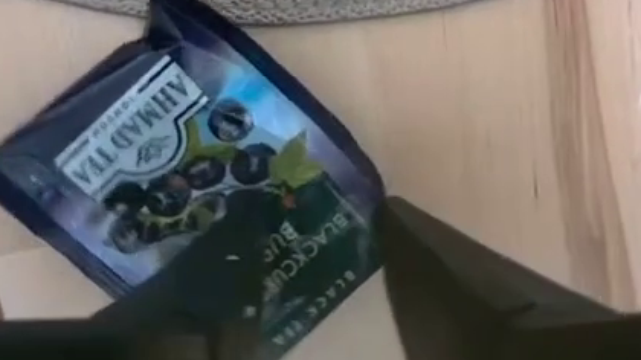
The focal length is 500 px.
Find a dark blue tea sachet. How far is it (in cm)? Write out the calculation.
Position in the image: (186, 125)
Edge pixels: (107, 290), (298, 83)
Size in the image = sqrt((298 - 107)**2 + (290 - 83)**2) = 282 px
Actual size ~ 5.4 cm
Distance from the camera = focal length * actual size / size in the image = 500 * 5.4 / 282 = 9.6 cm
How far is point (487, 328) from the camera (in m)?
0.064
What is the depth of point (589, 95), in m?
0.101
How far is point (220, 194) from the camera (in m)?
0.093
